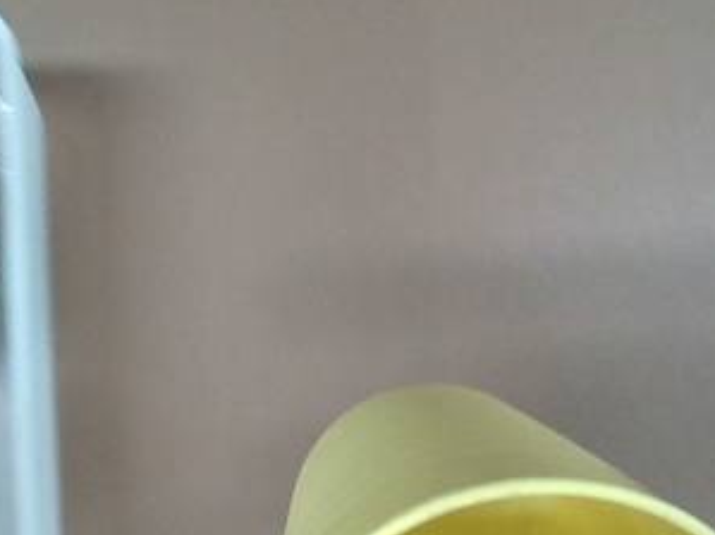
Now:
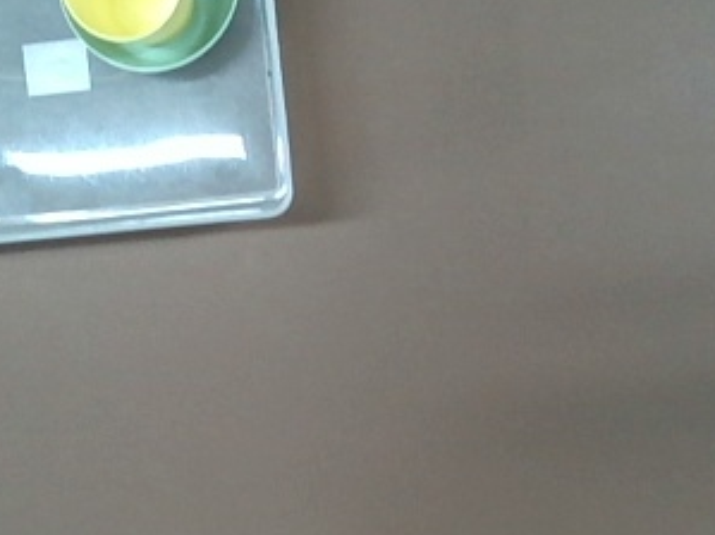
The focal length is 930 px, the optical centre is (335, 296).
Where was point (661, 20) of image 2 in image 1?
[651, 356]
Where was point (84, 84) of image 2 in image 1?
out of view
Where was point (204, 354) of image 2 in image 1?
out of view
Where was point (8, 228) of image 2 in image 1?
out of view
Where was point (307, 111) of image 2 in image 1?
[98, 472]
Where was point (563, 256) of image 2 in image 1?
out of view
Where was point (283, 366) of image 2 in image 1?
out of view
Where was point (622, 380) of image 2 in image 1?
out of view
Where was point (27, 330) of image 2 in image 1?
out of view
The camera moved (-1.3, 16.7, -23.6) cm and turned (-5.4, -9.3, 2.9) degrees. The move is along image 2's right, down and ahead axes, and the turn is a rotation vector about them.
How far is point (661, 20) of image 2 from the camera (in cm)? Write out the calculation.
Match in image 1: (651, 356)
Lens distortion: small
With the camera's turn undone = (651, 356) rotated by (5.4, 9.3, -2.9) degrees = (831, 248)
Disparity in y = 248 − 20 = 228 px
Pixels from centre = 248 − 296 = -48 px
Depth = (focal length × move down − pixels from centre × move ahead) / disparity = (930 × 16.7 − (-48) × (-23.6)) / 228 = (15531 − 1132.8) / 228 = 14398.2 / 228 = 63.2 cm
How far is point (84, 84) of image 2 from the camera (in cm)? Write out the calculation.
Match in image 1: out of view, so can't triangulate
Depth by eye ≈ 64.2 cm
